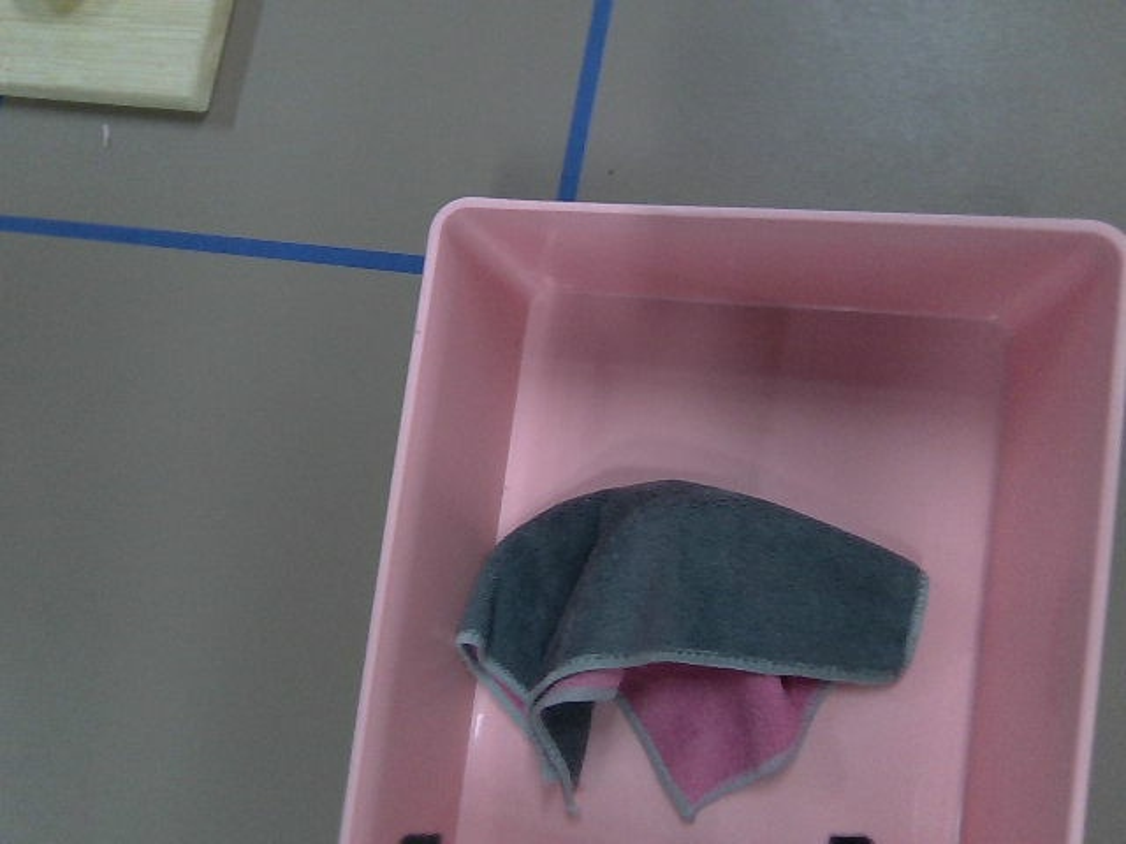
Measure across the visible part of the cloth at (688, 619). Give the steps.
Actual span ≈ 16.0 cm
Edges: (528, 735), (824, 522)
Apparent span = √((824 - 528)² + (735 - 522)²) = 365 px
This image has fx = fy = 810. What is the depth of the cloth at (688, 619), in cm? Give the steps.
Distance = focal length × actual span / apparent span = 810 × 16.0 / 365 = 35.5 cm
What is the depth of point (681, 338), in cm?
39.4
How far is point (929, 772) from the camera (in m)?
0.35
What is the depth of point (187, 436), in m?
0.47
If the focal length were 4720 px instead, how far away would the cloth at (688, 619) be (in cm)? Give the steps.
Distance = focal length × actual span / apparent span = 4720 × 16.0 / 365 = 206.9 cm
